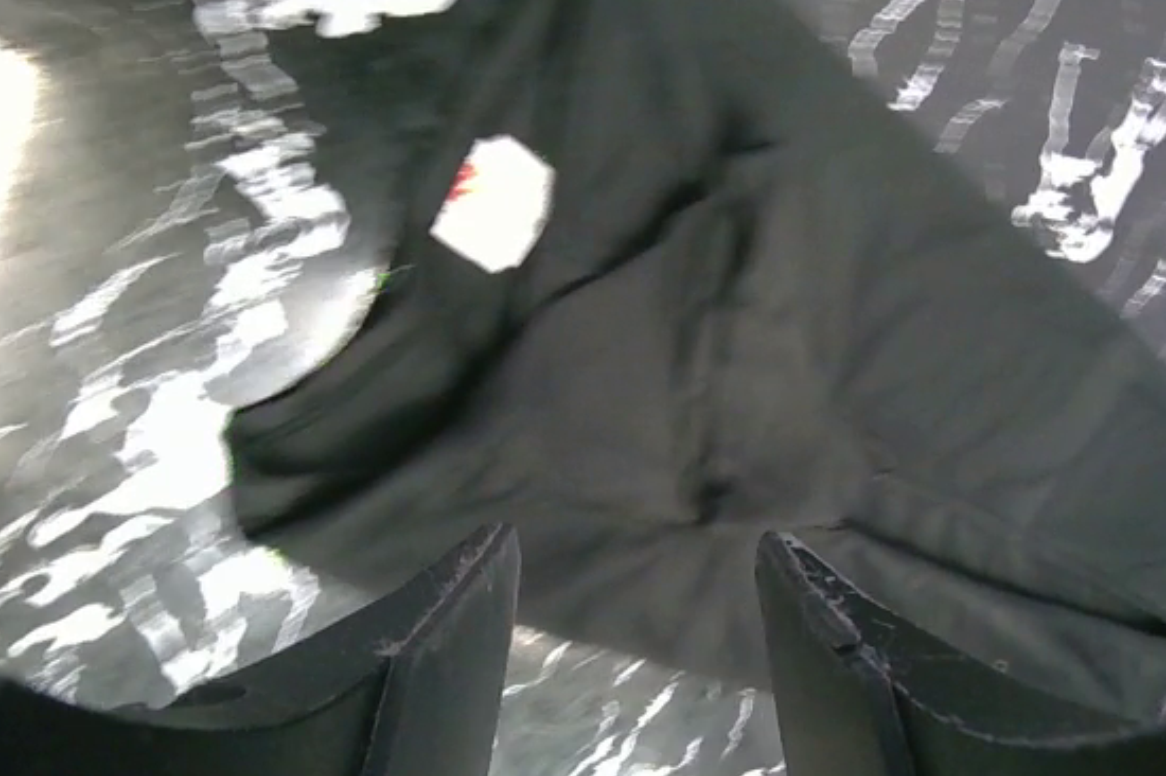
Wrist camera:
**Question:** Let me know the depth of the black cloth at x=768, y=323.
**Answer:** Maybe 0.299 m.

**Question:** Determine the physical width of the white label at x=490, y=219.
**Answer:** 0.029 m or so.

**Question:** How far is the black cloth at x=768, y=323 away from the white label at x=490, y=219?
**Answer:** They're about 0.108 m apart.

